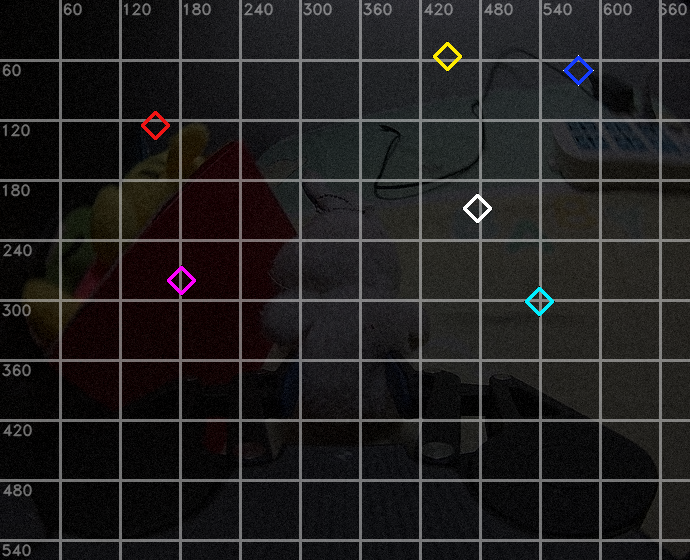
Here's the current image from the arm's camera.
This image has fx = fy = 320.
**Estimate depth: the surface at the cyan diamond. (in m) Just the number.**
0.167

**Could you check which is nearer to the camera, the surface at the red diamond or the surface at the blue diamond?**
surface at the blue diamond

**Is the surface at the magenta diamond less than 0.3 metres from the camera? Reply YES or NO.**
YES.

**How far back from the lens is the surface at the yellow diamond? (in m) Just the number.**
0.431

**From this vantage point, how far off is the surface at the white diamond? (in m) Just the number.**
0.249

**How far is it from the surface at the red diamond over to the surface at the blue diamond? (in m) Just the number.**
1.065

